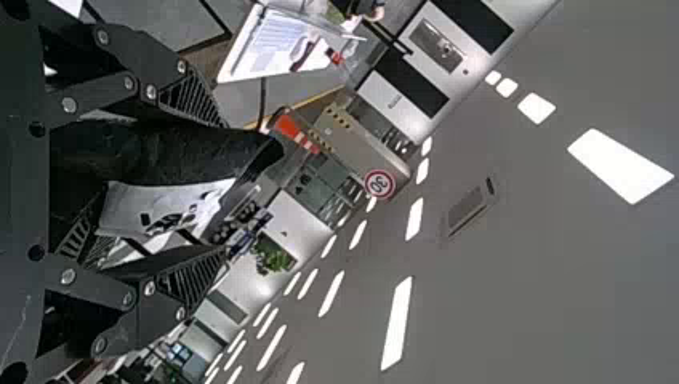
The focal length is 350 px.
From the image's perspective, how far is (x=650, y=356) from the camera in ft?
4.925

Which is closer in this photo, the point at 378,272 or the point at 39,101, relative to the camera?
the point at 39,101

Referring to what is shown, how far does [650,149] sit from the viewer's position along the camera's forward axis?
7.591 feet

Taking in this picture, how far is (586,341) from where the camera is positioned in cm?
177.7

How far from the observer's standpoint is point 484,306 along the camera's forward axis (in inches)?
104.08

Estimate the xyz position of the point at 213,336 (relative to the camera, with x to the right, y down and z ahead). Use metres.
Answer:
(-3.348, 3.887, 9.129)

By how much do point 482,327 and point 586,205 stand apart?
114.1cm

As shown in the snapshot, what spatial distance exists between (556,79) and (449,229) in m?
2.601

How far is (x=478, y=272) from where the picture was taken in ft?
9.897

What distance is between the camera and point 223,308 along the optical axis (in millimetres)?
9193

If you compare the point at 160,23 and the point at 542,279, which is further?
the point at 542,279

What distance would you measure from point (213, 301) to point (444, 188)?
682.4 centimetres

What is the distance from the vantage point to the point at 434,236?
4.379 metres

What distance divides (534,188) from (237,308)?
8.260 meters

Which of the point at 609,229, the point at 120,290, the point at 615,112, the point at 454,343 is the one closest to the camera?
the point at 120,290

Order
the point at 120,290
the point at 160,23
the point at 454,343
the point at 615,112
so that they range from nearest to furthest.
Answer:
the point at 120,290
the point at 160,23
the point at 454,343
the point at 615,112

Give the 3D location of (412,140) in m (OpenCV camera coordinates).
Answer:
(1.829, -1.282, 8.822)

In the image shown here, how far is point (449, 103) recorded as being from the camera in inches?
328.80

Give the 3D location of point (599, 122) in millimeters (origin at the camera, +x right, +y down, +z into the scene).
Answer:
(2319, -609, 3072)

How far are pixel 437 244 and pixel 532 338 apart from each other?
208.0cm

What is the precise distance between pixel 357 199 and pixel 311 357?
492.7 centimetres

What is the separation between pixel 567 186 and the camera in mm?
2786

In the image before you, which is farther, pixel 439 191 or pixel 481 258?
pixel 439 191
